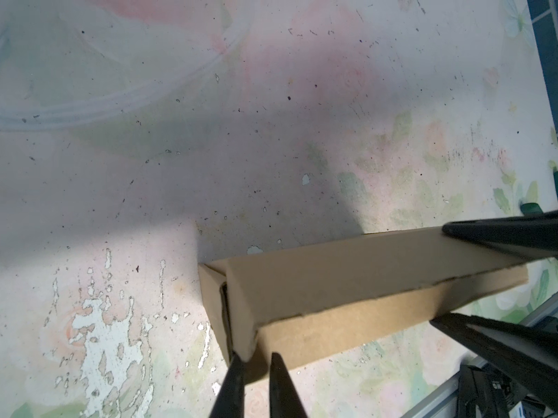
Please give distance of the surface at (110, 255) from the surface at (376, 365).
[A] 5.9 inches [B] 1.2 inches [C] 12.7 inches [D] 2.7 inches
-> [C]
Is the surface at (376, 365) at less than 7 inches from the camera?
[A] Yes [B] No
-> [B]
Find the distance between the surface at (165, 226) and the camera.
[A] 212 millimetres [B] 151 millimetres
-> [A]
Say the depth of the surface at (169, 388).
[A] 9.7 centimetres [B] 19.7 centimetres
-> [B]
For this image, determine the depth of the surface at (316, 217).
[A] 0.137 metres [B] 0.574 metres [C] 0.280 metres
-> [C]
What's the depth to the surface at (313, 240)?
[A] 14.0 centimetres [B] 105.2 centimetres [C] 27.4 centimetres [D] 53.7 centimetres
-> [C]
